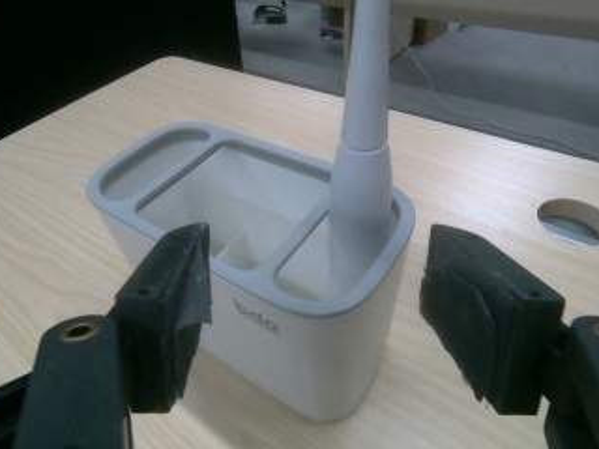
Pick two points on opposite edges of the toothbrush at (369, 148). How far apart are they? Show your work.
True span ≈ 1.6 cm
Edge pixels: (339, 148), (388, 148)
Span in pixels = 388 - 339 = 49 px
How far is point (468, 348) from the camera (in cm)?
7.9
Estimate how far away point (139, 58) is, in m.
1.16
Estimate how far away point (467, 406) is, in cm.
21.7
